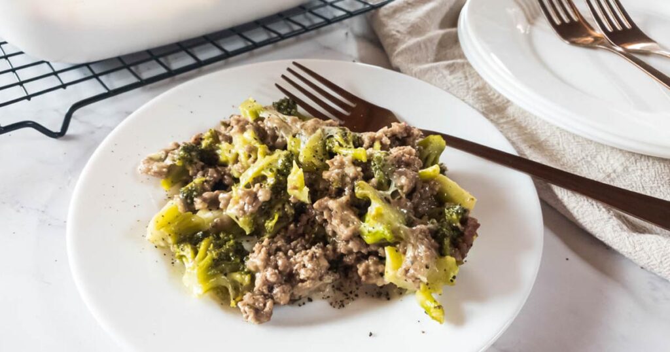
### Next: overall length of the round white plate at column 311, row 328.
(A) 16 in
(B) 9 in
(B)

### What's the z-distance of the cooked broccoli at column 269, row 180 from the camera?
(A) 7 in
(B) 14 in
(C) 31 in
(B)

